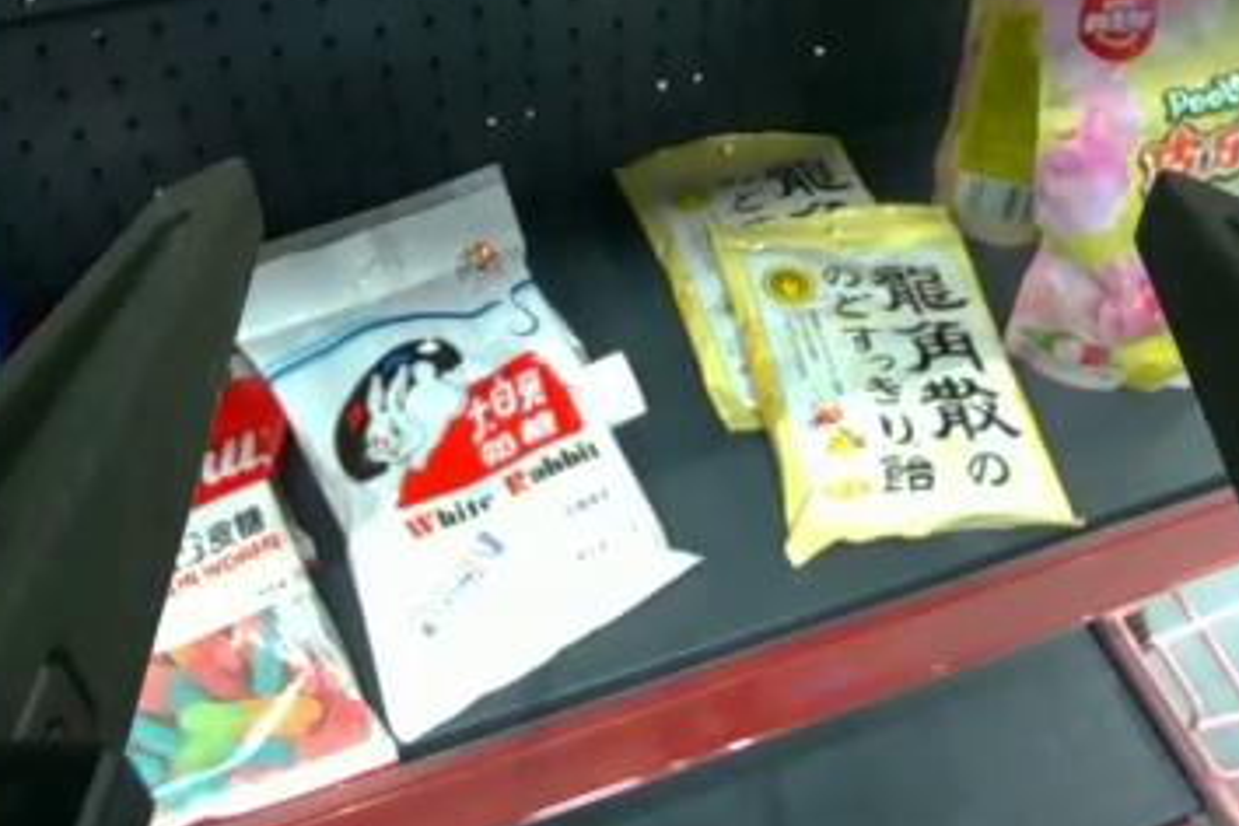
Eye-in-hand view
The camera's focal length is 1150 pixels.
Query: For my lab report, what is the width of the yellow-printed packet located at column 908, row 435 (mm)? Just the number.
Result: 125
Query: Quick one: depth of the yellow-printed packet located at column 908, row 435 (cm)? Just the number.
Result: 52.2
